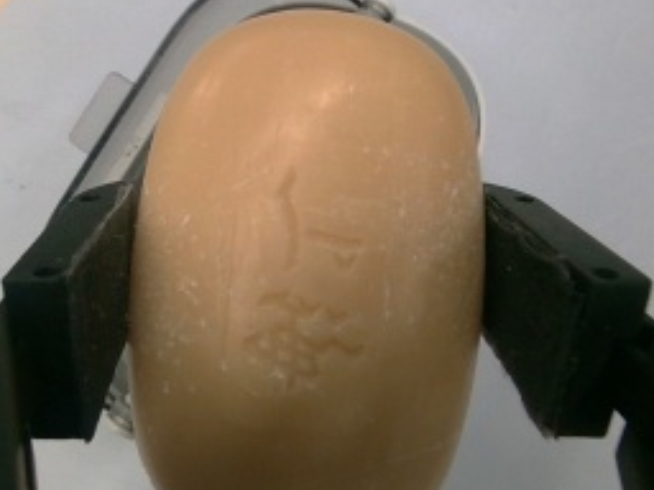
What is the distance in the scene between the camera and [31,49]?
7.82 inches

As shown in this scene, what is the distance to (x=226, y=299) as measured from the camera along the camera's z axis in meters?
0.08

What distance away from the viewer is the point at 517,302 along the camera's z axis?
9.1 cm

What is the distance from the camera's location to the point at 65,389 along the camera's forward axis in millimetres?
73

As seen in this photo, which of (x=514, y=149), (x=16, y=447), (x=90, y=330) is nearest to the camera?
(x=16, y=447)

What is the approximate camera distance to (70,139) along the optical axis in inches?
7.61

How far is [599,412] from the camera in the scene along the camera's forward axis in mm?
82

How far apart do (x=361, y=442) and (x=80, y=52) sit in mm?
182

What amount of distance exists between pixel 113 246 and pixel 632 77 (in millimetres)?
182

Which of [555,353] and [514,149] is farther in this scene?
[514,149]

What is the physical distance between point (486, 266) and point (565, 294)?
0.02 m

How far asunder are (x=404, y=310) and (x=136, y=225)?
0.05 meters

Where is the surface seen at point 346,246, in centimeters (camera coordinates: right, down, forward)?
(0.3, 0.0, 8.2)

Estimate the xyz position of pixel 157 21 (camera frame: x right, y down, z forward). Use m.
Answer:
(-0.063, -0.083, 0.199)

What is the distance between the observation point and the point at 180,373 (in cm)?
8.2

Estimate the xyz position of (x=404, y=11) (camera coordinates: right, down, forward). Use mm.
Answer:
(27, -83, 199)

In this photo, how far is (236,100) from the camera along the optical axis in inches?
3.42

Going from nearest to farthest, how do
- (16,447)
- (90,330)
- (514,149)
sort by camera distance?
(16,447), (90,330), (514,149)

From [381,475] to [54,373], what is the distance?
0.05 meters

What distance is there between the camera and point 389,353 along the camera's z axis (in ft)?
0.27

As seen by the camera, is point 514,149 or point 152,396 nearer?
point 152,396

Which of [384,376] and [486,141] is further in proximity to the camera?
[486,141]

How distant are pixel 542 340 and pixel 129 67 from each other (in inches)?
6.81
